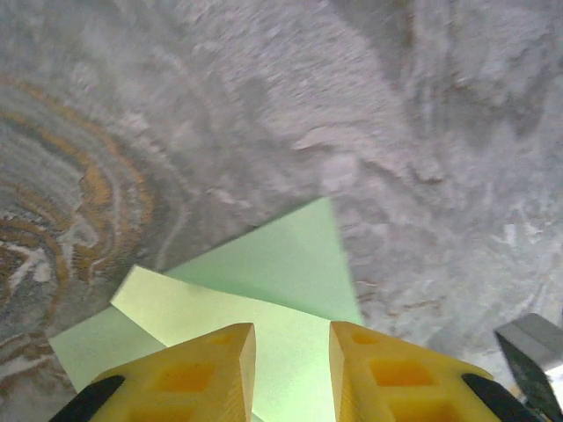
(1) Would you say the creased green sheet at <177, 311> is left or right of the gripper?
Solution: Left.
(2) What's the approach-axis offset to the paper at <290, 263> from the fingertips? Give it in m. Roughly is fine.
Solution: 0.04 m.
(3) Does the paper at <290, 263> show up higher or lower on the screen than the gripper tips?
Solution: Higher.
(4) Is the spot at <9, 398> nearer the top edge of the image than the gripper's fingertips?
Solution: No.
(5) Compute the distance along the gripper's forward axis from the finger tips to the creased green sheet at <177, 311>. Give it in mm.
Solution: 10 mm.
